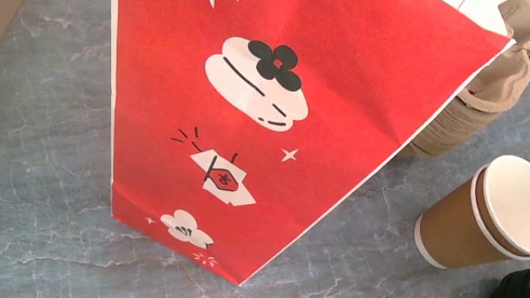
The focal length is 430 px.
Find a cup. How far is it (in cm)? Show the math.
Pixel: (503, 215)
Edges: (481, 168), (492, 261)
Size in pixels = √((492 - 481)² + (261 - 168)²) = 94 px
Actual size ≈ 7.9 cm
Distance = focal length · actual size / size in pixels = 430 · 7.9 / 94 = 36.1 cm
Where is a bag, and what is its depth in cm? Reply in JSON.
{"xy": [273, 77], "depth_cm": 14.4}
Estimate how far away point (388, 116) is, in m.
0.137
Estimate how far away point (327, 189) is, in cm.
18.2
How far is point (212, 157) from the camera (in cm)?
19.7
